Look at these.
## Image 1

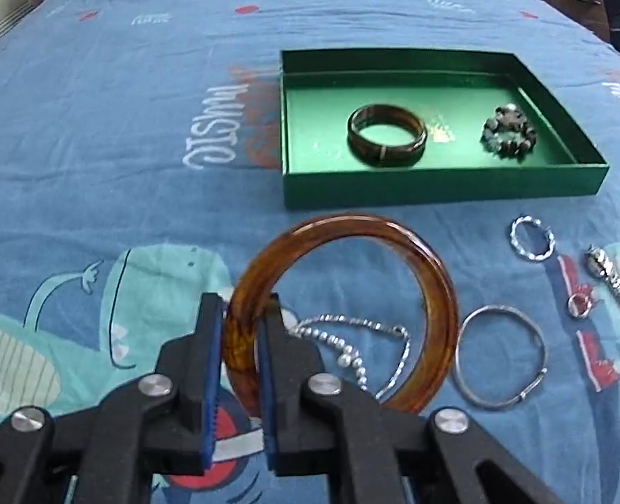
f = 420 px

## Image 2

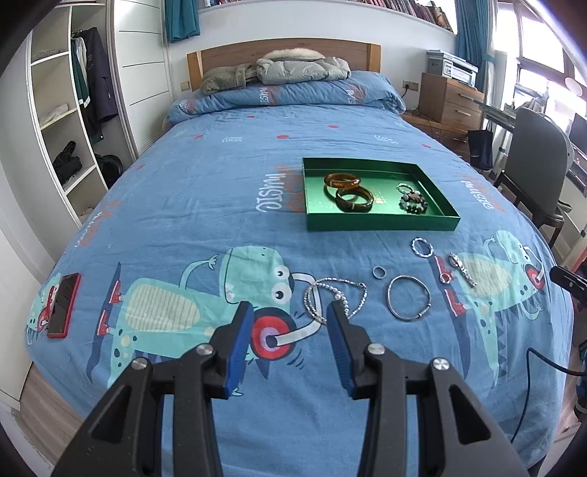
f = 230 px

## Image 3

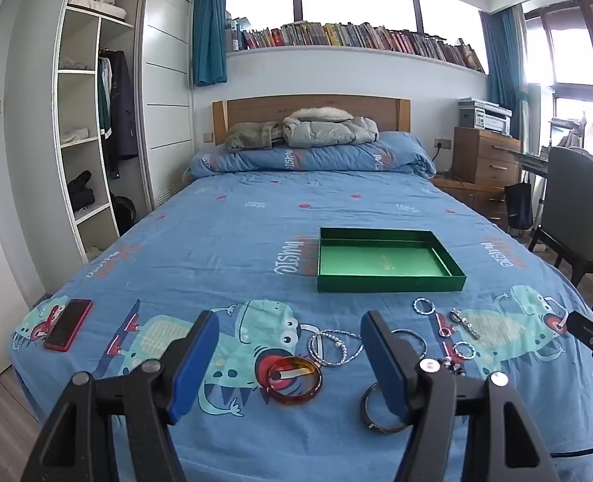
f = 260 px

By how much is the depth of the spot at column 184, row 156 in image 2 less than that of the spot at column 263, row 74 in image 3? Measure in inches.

43 inches

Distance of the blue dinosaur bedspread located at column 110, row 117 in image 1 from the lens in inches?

16 inches

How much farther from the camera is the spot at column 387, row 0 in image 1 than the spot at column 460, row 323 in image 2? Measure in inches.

17 inches

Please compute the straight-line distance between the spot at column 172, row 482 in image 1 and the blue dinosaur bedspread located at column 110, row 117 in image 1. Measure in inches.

15 inches

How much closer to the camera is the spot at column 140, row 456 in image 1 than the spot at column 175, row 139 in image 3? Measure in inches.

65 inches

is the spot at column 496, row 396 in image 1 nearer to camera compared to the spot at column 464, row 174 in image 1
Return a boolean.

True

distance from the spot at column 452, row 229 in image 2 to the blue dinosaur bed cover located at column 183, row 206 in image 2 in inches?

22 inches

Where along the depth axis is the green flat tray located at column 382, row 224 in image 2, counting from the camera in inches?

14 inches

